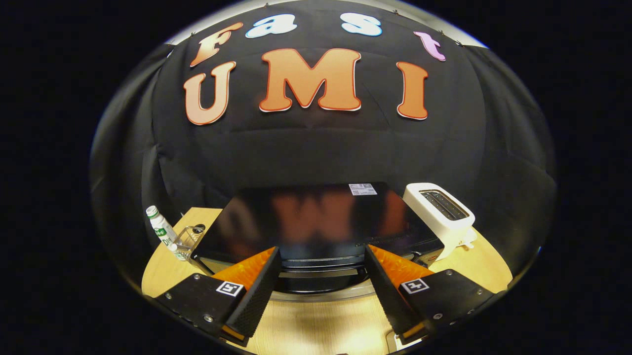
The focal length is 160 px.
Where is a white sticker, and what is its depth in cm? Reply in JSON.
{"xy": [363, 188], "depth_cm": 29.3}
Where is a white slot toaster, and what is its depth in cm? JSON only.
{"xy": [439, 211], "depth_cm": 25.6}
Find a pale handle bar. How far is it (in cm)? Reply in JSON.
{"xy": [321, 271], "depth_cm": 13.3}
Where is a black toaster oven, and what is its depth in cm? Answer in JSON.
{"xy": [316, 222], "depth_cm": 20.3}
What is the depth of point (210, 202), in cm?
69.4
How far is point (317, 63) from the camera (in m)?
0.40
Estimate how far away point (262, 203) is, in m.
0.25
